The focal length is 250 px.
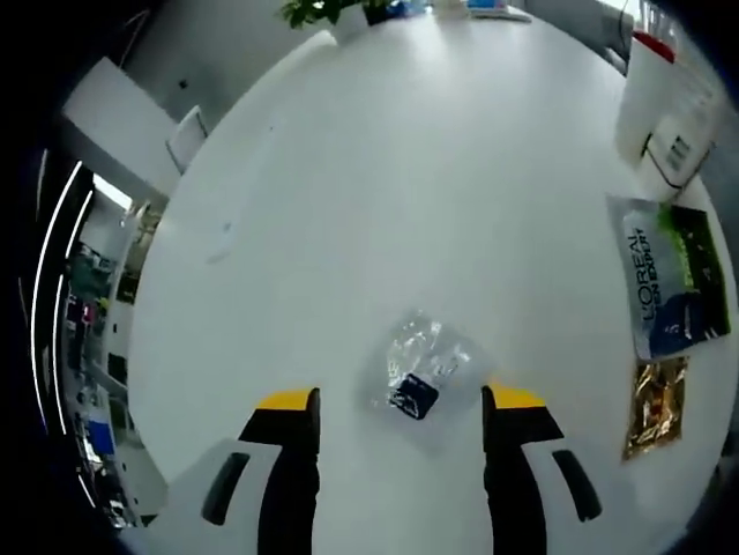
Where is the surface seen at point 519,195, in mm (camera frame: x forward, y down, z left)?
(147, -61, -88)

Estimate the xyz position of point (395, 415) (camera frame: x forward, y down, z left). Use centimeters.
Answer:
(13.0, 7.8, -0.1)

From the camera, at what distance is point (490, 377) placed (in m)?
0.121

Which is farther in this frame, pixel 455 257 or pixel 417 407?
pixel 455 257

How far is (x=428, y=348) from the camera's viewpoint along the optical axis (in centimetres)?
13.7

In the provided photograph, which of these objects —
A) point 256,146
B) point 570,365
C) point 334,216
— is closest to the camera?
point 570,365

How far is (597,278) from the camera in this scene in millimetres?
113

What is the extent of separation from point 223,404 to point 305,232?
0.184 metres

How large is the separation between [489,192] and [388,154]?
9.8 centimetres

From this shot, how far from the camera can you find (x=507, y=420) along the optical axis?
7.1 cm

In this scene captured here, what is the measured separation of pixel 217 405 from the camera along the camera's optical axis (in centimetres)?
17.6

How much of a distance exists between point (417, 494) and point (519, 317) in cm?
12.4

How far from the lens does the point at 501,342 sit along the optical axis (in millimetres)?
125

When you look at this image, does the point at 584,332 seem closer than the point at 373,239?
Yes

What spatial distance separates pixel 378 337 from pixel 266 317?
0.103m

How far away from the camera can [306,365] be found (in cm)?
15.8

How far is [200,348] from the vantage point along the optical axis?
0.207 meters
